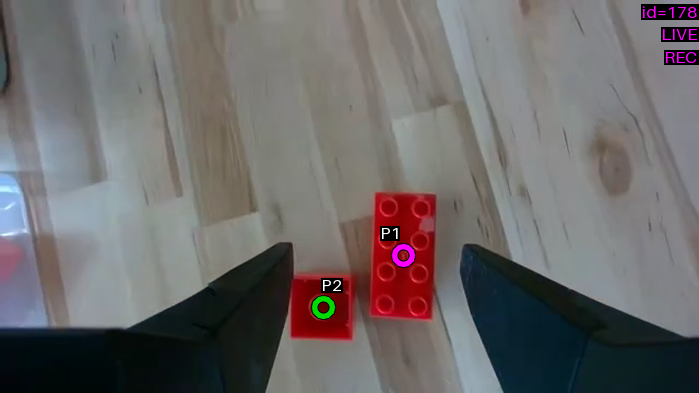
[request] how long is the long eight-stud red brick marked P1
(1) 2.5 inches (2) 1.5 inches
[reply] (1) 2.5 inches
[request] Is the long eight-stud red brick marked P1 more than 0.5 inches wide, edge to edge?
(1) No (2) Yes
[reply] (2) Yes
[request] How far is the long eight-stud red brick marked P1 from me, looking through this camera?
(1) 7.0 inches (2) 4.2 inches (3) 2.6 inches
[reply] (1) 7.0 inches
